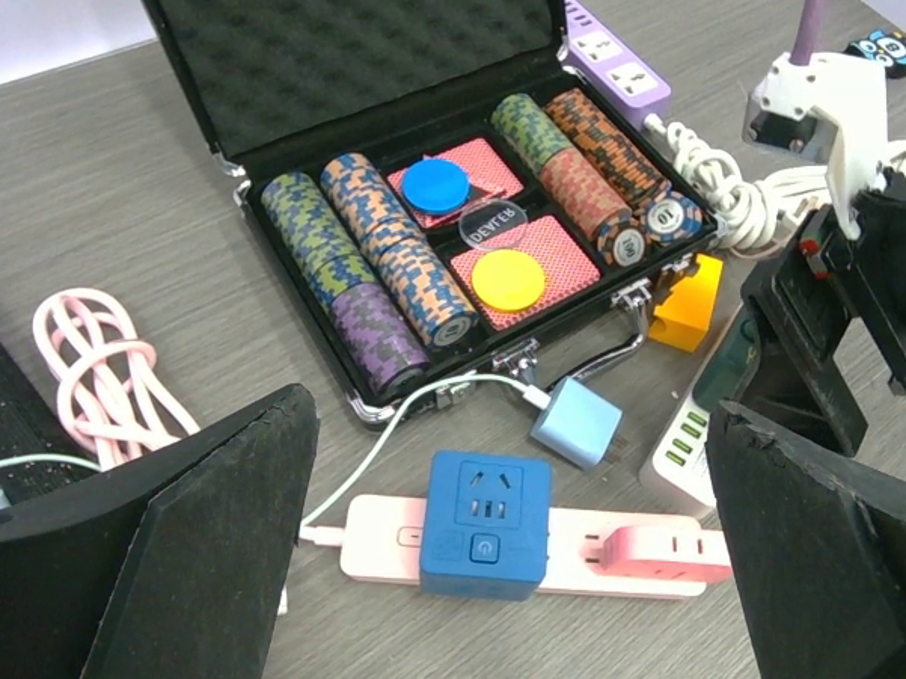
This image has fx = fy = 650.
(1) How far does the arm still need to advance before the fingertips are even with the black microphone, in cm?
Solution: about 11.0 centimeters
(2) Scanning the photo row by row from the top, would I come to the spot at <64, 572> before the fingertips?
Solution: no
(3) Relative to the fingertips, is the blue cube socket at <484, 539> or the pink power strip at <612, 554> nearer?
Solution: the blue cube socket
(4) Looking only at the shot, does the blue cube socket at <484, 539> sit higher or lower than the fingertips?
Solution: lower
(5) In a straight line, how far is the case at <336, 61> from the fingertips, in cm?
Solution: about 40.4 centimeters
